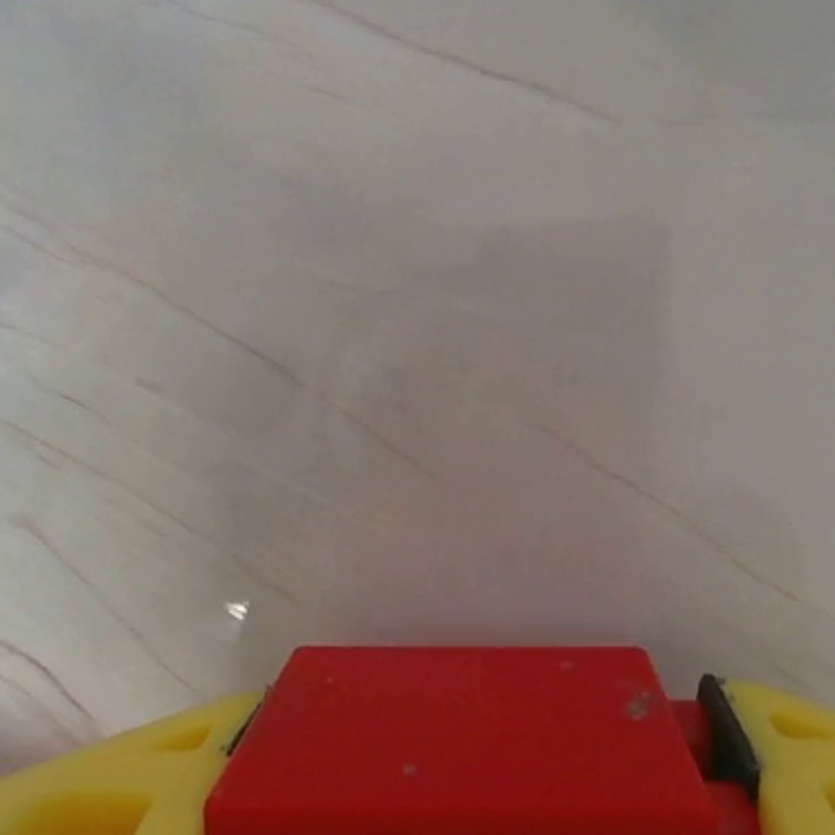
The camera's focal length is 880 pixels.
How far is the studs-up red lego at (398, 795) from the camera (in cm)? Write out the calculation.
True size ≈ 4.0 cm
Opposite edges: (212, 795), (741, 795)
Size in pixels = 741 - 212 = 529 px
Depth = focal length · true size / size in pixels = 880 · 4.0 / 529 = 6.7 cm
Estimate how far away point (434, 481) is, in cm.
10.4
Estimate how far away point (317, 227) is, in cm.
10.1
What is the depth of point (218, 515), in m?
0.106
